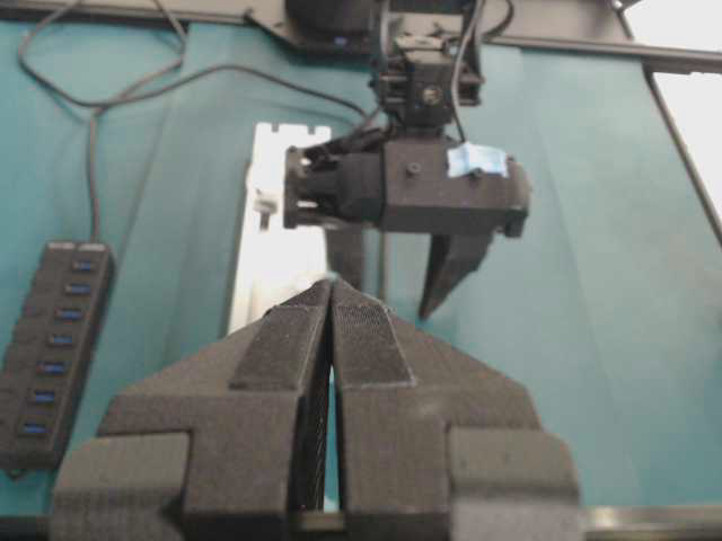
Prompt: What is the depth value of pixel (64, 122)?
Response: 0.622 meters.

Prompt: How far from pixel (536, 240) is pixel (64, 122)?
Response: Estimated: 0.410 meters.

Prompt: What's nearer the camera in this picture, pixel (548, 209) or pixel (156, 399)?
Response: Pixel (156, 399) is closest.

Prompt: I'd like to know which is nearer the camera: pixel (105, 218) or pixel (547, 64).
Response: Closer: pixel (105, 218)

